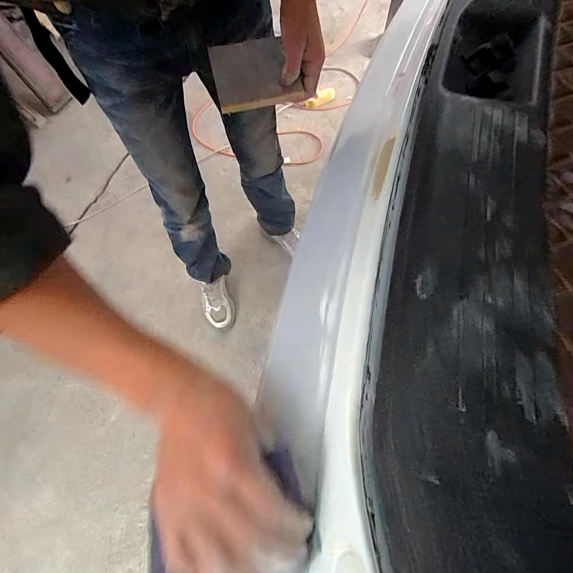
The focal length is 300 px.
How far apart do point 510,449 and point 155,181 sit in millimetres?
734

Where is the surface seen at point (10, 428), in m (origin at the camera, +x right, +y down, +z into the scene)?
(-0.944, 0.485, 1.027)

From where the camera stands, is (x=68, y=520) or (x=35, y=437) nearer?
(x=68, y=520)

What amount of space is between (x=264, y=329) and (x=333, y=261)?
842mm

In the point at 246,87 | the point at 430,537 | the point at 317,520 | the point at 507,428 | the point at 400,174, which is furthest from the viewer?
the point at 246,87

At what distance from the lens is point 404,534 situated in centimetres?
15.6

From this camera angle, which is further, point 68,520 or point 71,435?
point 71,435

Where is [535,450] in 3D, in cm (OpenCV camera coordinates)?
(14.3, 9.4, 17.3)

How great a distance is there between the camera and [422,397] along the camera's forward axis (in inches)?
7.42

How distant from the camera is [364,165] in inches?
13.23

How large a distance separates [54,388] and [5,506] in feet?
1.13

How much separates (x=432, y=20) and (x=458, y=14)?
59 mm

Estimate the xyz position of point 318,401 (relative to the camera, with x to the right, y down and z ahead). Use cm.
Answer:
(2.6, 9.3, 24.3)

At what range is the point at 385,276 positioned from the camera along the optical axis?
0.24 meters

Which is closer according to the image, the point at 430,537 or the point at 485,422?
the point at 430,537

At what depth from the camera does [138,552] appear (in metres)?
0.85

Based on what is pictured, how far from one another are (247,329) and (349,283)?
862 mm

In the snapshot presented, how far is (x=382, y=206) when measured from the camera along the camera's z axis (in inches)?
11.10

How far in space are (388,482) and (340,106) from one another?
1690 millimetres

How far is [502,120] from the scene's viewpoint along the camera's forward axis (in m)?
0.27

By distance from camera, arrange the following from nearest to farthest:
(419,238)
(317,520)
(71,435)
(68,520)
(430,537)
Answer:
(430,537) → (317,520) → (419,238) → (68,520) → (71,435)

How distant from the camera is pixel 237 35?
50.3 cm

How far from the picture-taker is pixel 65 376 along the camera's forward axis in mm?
1058
